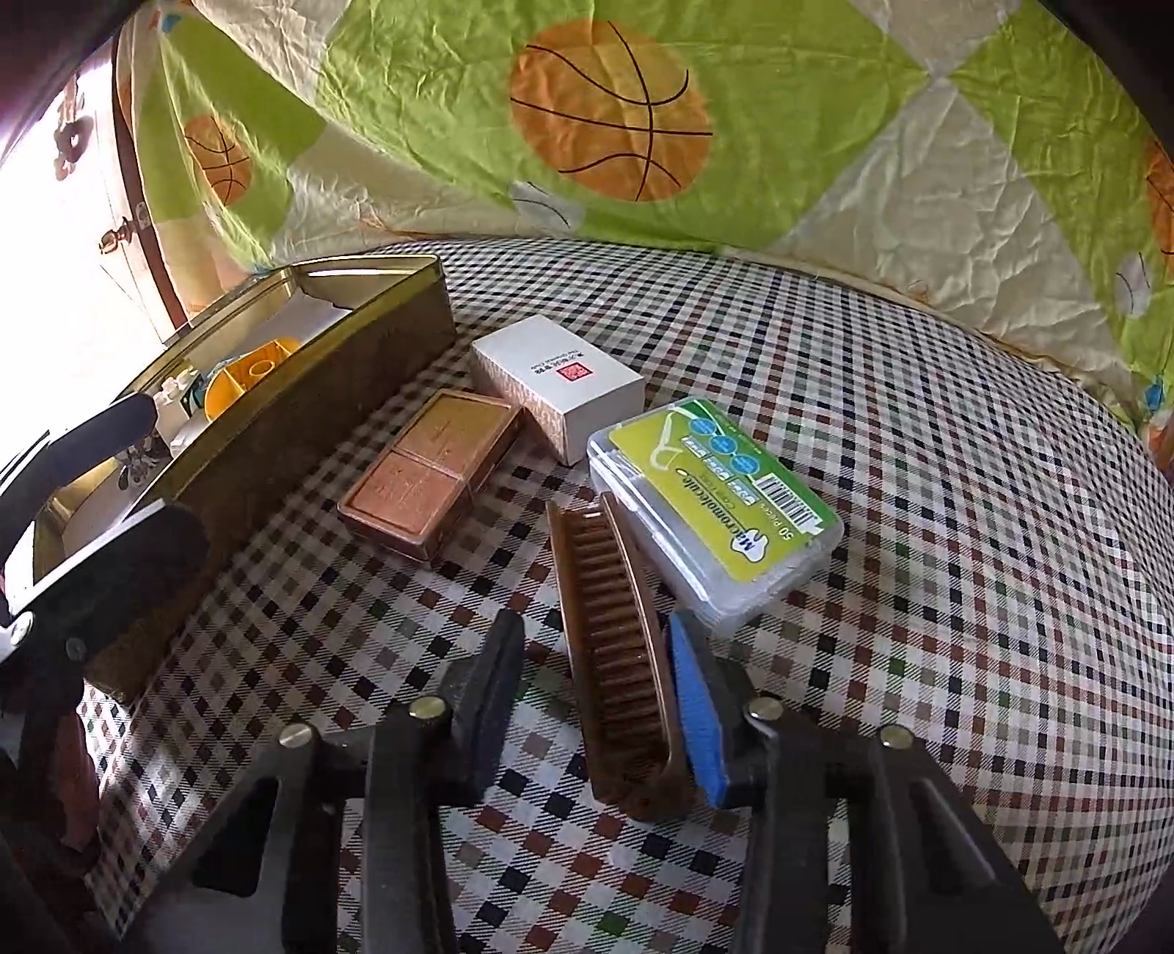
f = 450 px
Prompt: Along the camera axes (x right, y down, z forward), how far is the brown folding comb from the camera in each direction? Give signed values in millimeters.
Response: (7, 42, 107)

